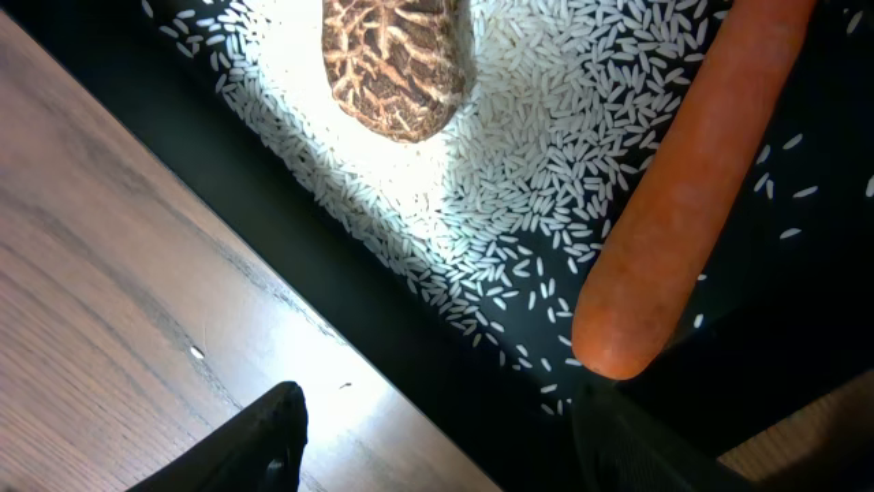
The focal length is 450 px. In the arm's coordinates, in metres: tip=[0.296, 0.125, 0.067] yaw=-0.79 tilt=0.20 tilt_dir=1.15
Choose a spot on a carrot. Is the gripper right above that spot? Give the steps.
Carrot: pixel (638, 286)
Spot straight below the gripper: (453, 284)
Gap right in the image ≈ 0.057 m
Gap up in the image ≈ 0.011 m
Image right, in the arm's axes = (cos(yaw), sin(yaw)) = (cos(-0.79), sin(-0.79)) = (0.704, -0.710)
Image up, in the arm's axes = (-sin(yaw), cos(yaw)) = (0.710, 0.704)
Move = gap right × image right + gap up × image up = 0.057 × (0.704, -0.710) + 0.011 × (0.710, 0.704) = (0.048, -0.033) m
Goal = tip + move = (0.296, 0.125) + (0.048, -0.033) = (0.344, 0.092) m
Distance to move = √(0.048² + (-0.033)²) = 0.058 m
Lined up (within 0.02 m)? 0.058 ≥ 0.02, so no
